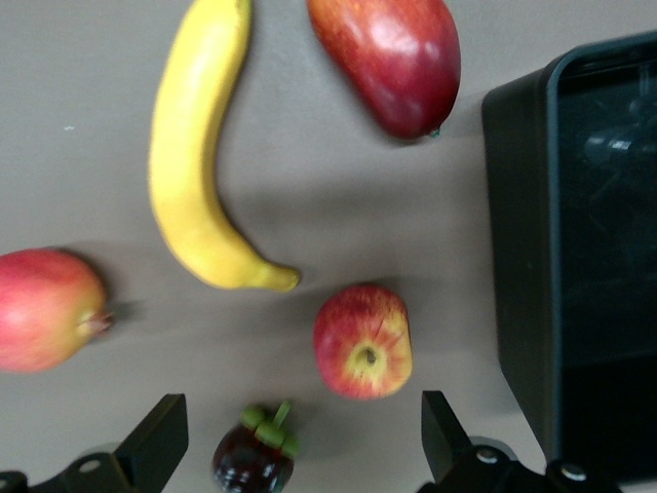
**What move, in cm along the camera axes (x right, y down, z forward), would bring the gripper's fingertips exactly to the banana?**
(-7.0, -11.9, 6.9)

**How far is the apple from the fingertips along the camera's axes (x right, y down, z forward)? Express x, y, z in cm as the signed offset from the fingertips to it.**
(2.9, -0.7, 7.8)

